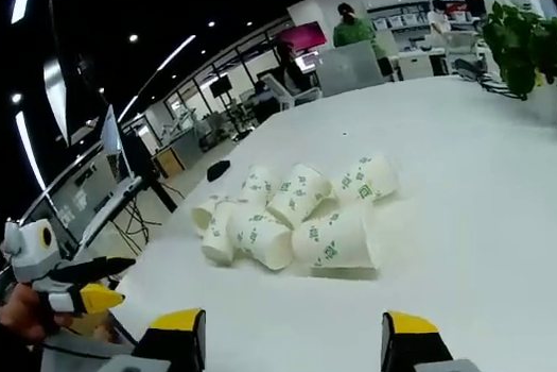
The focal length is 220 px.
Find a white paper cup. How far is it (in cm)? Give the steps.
Location: (371, 178)
Edge pixels: (356, 164), (374, 200)
Apparent span = sqrt((374 - 356)**2 + (200 - 164)**2) = 40 px
Real span ~ 5.5 cm
Depth = focal length * real span / apparent span = 220 * 5.5 / 40 = 30.2 cm
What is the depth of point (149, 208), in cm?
347.9
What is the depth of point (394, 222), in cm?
26.6
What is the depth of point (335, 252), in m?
0.213
